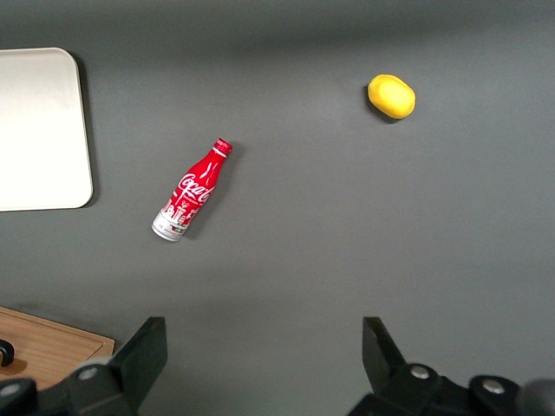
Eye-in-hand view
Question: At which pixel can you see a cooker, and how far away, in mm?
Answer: Can't see any cooker.

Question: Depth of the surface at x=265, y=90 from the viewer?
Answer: About 564 millimeters.

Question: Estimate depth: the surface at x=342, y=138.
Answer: About 574 millimeters.

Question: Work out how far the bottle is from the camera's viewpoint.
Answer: About 540 millimeters.

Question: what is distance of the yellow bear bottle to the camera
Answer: Yellow bear bottle not visible.

